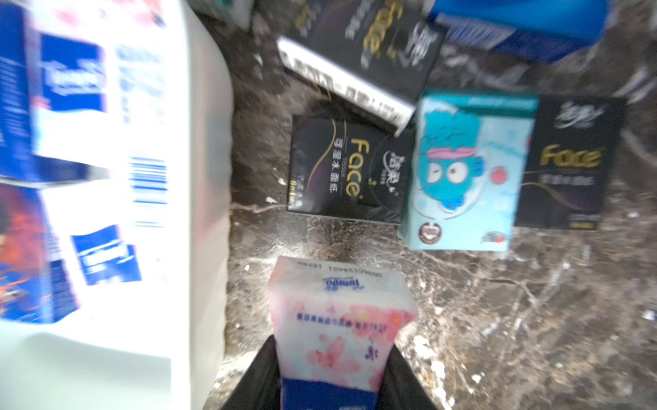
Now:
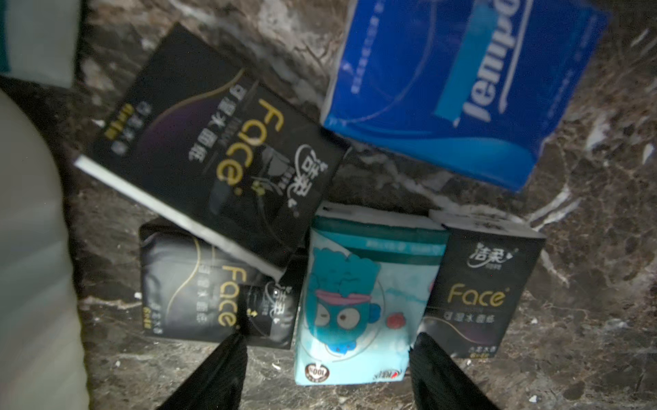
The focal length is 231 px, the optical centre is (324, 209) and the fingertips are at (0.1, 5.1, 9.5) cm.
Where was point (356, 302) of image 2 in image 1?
[464, 155]
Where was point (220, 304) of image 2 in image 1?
[348, 175]
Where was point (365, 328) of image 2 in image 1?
[473, 182]
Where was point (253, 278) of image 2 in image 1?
[374, 149]
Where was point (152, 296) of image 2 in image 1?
[297, 170]
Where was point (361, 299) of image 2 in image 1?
[468, 152]
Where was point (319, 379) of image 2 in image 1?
[432, 240]
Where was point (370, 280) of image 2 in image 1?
[474, 133]
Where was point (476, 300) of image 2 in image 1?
[571, 160]
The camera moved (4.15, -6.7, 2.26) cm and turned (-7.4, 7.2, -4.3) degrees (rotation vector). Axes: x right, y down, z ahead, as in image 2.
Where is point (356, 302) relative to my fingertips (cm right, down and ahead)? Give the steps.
Same point in image 1: (464, 155)
Lens distortion: small
Corrected for the turn = (464, 155) rotated by (7.4, -7.2, 4.3) degrees = (436, 137)
Shift in y = 137 - 302 = -165 px
Pixels from centre = 137 - 209 = -72 px
Depth = (focal length · move down - pixels from centre · move ahead) / shift = (231 · (-6.7) - (-72) · 2.26) / (-165) = (-1547.7 - (-162.72)) / (-165) = -1384.98 / (-165) = 8.4 cm
Right of the camera ≈ 1.2 cm
Down from the camera ≈ 3.2 cm
From the fingertips = (right, down, depth) - fingertips = (1.2, 3.2, 8.4) - (0.1, 5.1, 9.5) = (1.1, -1.9, -1.1) cm
Would closing now pinch that exact spot? no
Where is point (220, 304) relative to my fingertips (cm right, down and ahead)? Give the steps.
Same point in image 1: (348, 175)
Lens distortion: small
Corrected for the turn = (348, 175) rotated by (7.4, -7.2, 4.3) degrees = (323, 145)
Shift in y = 145 - 304 = -159 px
Pixels from centre = 145 - 209 = -64 px
Depth = (focal length · move down - pixels from centre · move ahead) / shift = (231 · (-6.7) - (-64) · 2.26) / (-159) = (-1547.7 - (-144.64)) / (-159) = -1403.06 / (-159) = 8.8 cm
Right of the camera ≈ -4.0 cm
Down from the camera ≈ 3.4 cm
From the fingertips = (right, down, depth) - fingertips = (-4.0, 3.4, 8.8) - (0.1, 5.1, 9.5) = (-4.1, -1.7, -0.7) cm
Would closing now pinch that exact spot? maybe
